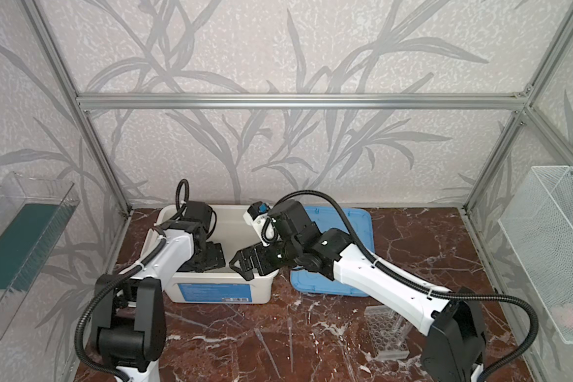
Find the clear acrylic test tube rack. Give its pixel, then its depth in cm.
(380, 321), 94.0 cm
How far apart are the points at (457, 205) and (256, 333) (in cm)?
84.7
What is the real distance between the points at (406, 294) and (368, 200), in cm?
77.3
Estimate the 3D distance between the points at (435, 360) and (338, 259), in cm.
20.4
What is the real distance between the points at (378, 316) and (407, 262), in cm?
22.9
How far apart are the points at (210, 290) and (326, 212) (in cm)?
48.8
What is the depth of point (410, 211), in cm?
123.1
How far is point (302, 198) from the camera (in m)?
1.263
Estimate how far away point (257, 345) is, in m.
0.928
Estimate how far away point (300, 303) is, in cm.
100.4
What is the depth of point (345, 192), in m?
1.239
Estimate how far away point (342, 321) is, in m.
0.970
